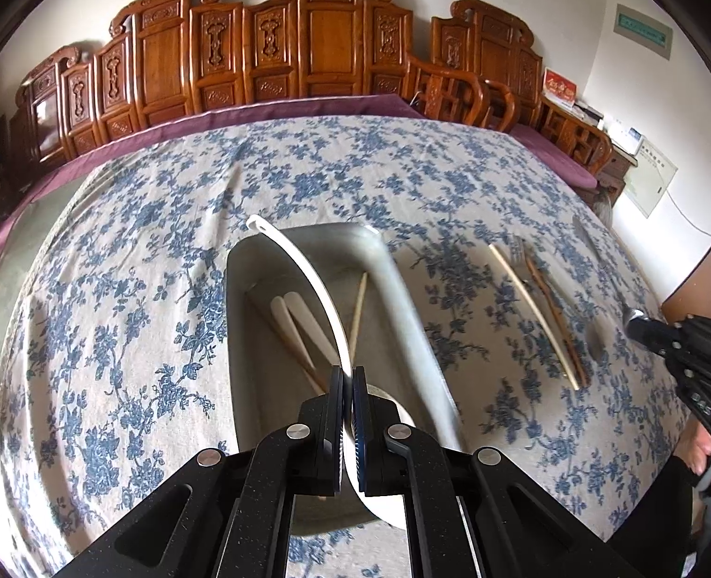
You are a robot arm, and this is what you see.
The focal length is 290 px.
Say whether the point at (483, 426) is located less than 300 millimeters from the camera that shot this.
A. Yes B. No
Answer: A. Yes
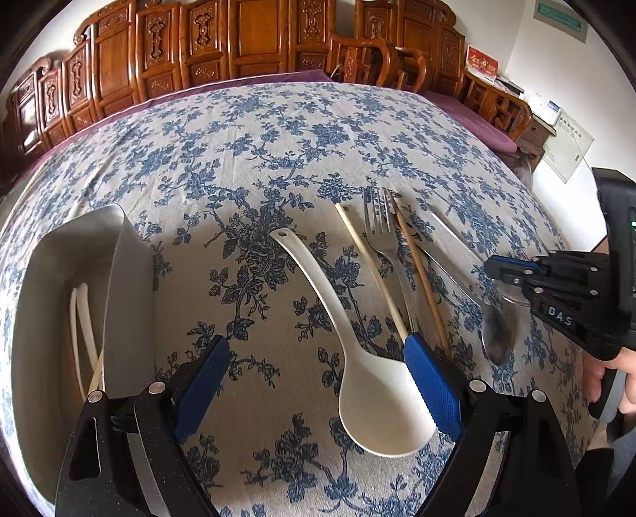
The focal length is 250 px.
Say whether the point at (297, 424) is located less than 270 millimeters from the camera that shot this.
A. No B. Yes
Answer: B. Yes
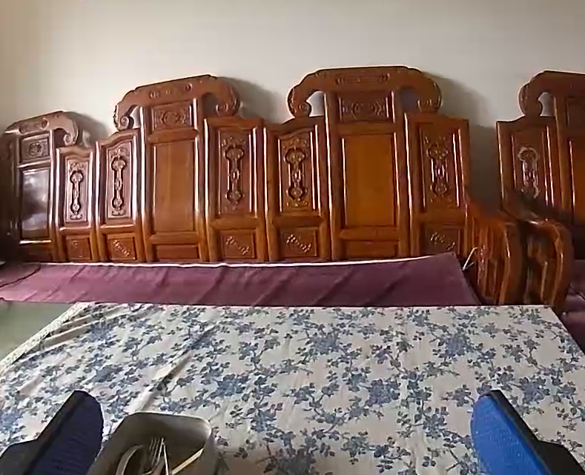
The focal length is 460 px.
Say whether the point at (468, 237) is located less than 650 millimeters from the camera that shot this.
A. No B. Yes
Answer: A. No
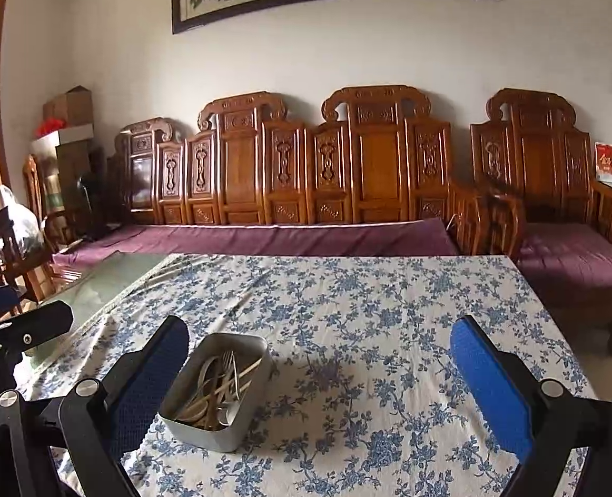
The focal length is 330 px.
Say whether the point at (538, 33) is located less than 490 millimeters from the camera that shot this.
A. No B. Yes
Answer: A. No
